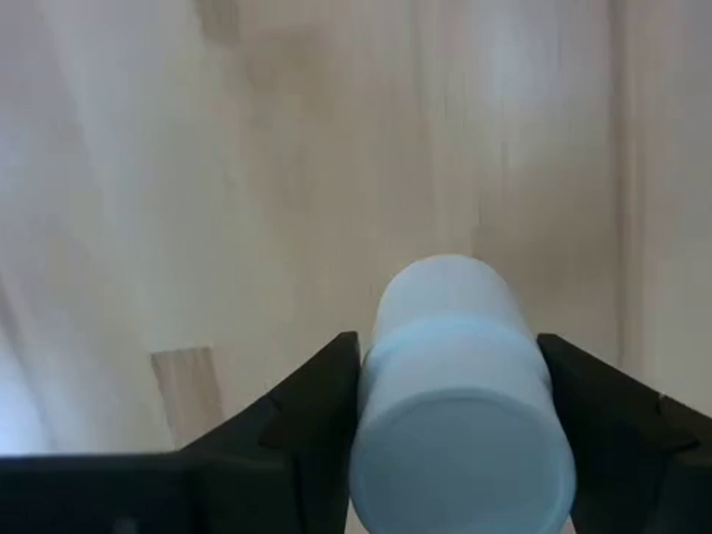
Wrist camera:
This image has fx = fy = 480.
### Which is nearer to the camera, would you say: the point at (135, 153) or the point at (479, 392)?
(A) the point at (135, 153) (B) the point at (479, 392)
B

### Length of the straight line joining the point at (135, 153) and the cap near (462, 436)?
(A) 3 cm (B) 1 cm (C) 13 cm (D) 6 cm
C

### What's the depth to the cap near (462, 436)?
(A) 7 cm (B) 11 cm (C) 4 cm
A

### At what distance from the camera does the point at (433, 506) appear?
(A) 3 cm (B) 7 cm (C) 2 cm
B

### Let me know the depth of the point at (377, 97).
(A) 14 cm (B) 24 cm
A

